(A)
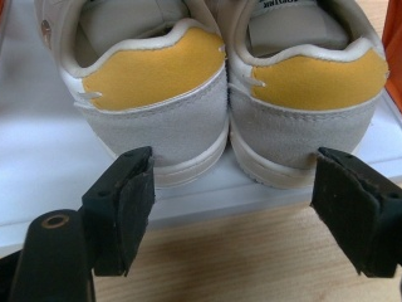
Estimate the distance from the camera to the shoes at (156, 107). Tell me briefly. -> Somewhere near 8 cm.
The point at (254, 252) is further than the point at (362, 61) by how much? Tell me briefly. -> The point at (254, 252) sits 4 cm further back.
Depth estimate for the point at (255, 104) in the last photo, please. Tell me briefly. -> 10 cm, roughly.
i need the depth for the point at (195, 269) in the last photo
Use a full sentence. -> The camera is 12 cm from the point at (195, 269) in the last photo.
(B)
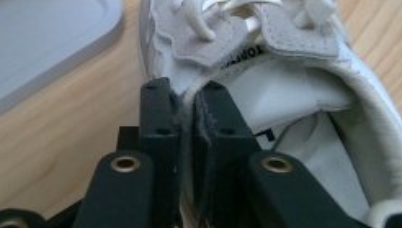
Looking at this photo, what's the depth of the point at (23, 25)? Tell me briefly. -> 20 cm or so.
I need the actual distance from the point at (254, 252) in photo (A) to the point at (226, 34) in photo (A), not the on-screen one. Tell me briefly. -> About 9 cm apart.
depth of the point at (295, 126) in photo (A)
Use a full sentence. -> The camera is 9 cm from the point at (295, 126) in photo (A).
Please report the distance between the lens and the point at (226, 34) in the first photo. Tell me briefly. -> 9 cm.
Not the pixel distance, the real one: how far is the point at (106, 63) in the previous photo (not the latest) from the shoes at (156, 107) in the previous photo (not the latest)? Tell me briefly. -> It comes to 2 cm.
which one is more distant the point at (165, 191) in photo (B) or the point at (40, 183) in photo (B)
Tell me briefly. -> The point at (40, 183) in photo (B) is further.
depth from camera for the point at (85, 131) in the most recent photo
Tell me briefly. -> Close to 18 cm.
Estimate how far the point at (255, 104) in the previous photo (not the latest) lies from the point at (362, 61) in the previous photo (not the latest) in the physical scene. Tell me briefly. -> Just about 4 cm.
